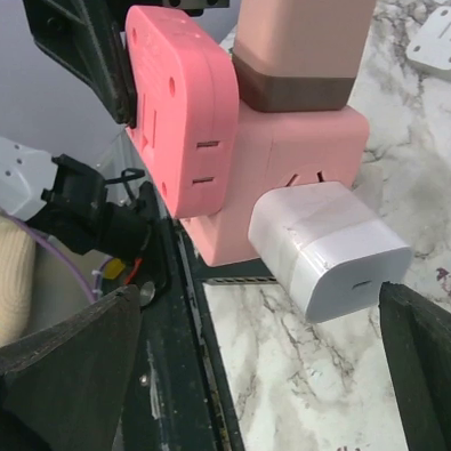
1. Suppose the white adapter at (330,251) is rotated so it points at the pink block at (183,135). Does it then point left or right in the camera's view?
left
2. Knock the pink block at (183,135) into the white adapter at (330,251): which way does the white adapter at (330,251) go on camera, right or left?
right
